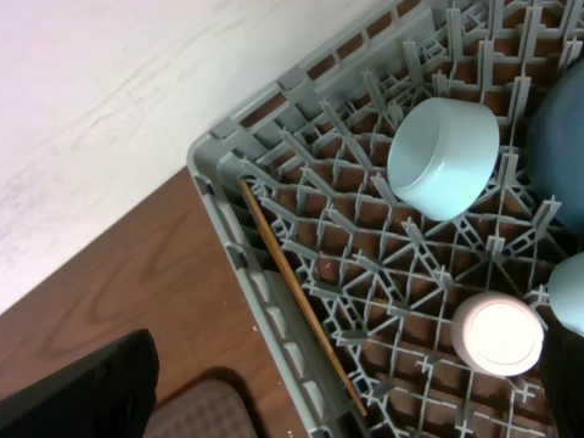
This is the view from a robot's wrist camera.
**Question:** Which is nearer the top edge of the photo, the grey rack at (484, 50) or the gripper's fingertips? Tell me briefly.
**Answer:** The grey rack at (484, 50) is nearer the top of the photo than the gripper's fingertips.

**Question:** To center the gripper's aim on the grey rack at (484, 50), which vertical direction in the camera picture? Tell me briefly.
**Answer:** The answer is up.

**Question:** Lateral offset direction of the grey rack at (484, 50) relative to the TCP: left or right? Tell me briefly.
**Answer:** Right.

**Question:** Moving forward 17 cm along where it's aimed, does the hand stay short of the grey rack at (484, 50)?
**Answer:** Yes

